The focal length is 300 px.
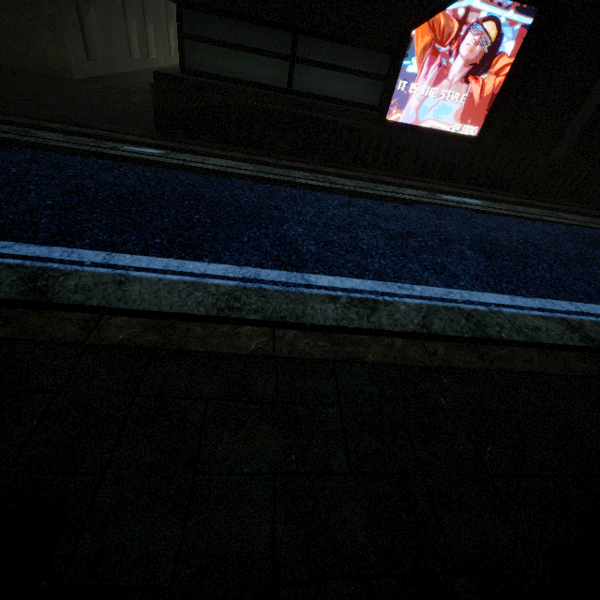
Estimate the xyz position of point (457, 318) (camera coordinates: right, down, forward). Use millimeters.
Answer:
(1530, 177, 2906)

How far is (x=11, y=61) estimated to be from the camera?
8367 mm

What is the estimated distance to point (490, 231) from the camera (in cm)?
491

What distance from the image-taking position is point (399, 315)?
2.80 metres

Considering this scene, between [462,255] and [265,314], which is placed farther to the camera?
[462,255]

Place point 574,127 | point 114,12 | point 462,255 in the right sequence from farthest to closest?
point 114,12 → point 574,127 → point 462,255

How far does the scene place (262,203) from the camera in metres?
4.23

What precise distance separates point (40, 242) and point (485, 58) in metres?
7.33

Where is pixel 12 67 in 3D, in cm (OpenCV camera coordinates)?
(-810, -654, 845)

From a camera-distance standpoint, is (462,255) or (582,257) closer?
(462,255)

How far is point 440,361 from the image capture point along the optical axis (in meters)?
2.38

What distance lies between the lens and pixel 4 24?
7.89 meters

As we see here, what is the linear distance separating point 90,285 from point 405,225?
399cm

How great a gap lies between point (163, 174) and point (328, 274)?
10.2 feet

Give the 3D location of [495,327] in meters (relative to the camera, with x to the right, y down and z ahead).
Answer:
(1.90, 0.27, 2.91)

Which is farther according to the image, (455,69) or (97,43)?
(97,43)

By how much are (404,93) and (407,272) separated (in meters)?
4.27

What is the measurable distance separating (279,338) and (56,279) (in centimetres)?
186

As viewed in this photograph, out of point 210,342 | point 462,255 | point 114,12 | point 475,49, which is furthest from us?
point 114,12

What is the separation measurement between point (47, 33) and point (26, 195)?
848cm

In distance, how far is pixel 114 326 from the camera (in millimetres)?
2111

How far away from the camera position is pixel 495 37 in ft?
17.1

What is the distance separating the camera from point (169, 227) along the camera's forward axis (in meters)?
3.31
